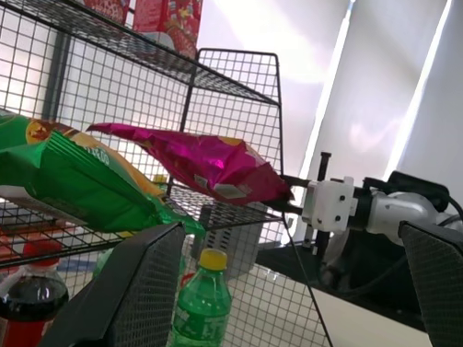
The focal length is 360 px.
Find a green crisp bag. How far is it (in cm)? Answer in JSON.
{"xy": [21, 158], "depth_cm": 15.6}
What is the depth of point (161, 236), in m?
0.09
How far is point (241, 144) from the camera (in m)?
0.31
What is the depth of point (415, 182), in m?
0.42
